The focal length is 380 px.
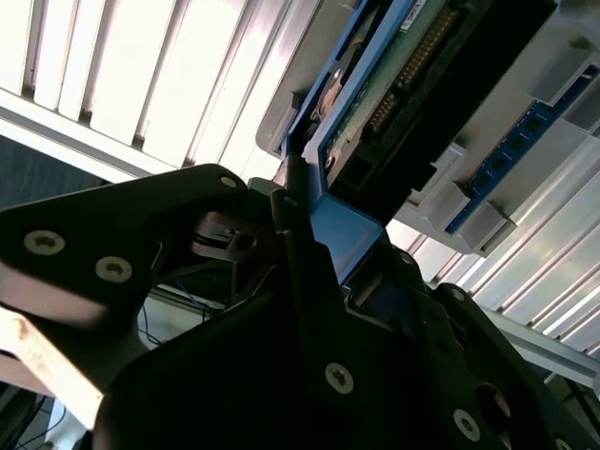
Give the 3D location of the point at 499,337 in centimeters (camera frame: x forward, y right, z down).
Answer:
(10.7, 5.7, 3.2)

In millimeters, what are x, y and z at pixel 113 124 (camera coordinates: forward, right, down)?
(274, -137, -74)

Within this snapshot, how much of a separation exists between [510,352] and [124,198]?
10.7 cm

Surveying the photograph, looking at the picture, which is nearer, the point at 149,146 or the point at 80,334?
the point at 80,334

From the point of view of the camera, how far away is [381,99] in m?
0.112

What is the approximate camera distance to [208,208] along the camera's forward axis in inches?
3.97

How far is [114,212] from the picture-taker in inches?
3.16

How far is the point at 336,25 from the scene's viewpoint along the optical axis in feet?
0.766

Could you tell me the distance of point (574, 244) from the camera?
1.056ft

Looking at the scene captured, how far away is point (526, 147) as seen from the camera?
246mm

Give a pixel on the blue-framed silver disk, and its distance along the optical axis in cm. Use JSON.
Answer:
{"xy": [386, 83], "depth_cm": 11.3}

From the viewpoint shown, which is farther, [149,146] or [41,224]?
[149,146]

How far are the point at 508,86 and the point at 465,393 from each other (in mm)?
238

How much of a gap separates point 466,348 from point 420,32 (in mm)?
90

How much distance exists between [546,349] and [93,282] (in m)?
0.455

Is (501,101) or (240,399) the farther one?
(501,101)

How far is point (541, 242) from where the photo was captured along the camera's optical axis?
321 millimetres

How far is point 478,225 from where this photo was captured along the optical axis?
0.296 meters
